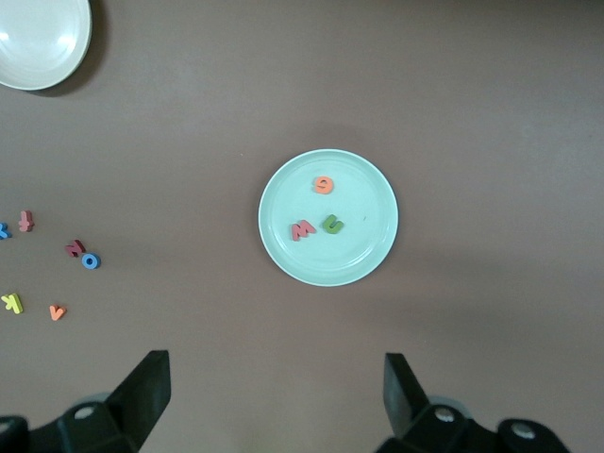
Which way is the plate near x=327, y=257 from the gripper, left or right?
right

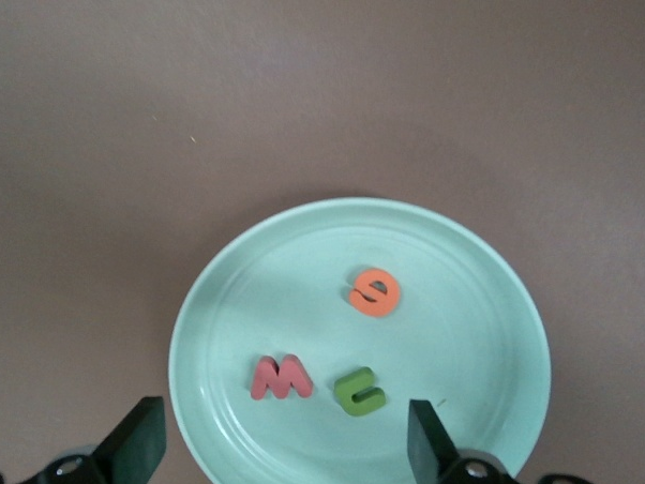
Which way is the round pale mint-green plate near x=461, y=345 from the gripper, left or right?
right

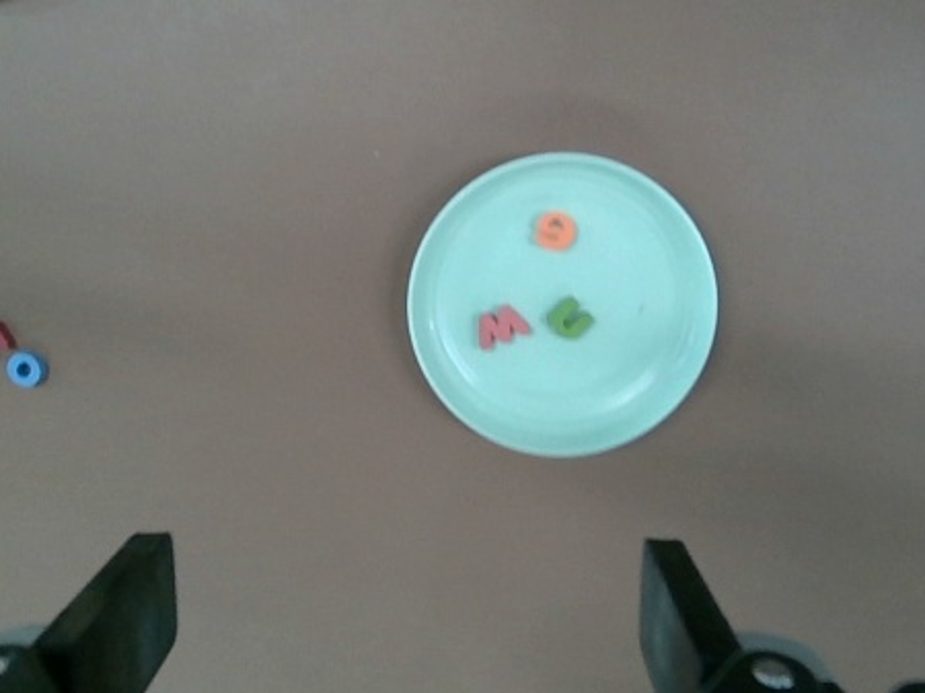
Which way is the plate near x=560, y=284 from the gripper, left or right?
right

